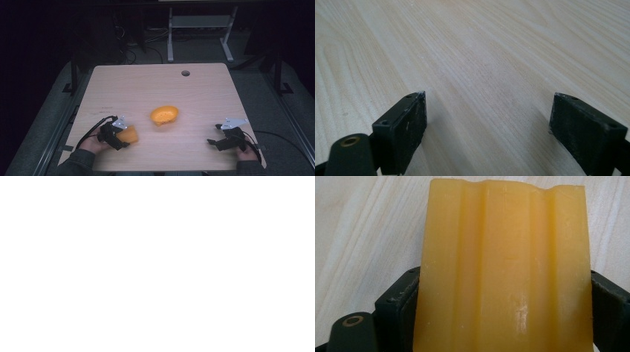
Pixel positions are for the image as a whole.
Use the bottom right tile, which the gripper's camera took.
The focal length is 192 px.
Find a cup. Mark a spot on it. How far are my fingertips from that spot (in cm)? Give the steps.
Where the fingertips would meet: at (498, 277), depth ≈ 11.4 cm
Cup: at (507, 278), depth ≈ 7.3 cm
Forward = object depth − fingertip depth = 7.3 − 11.4 = -4.1 cm
Right of the fingertips ≈ 0.0 cm
Down from the fingertips ≈ -0.2 cm
Straight-line distance = √(forward² + right² + down²) = √((-4.1)² + 0.0² + (-0.2)²) = 4.1 cm
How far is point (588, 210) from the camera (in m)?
0.12
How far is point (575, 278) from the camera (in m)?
0.07
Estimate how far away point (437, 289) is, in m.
0.07
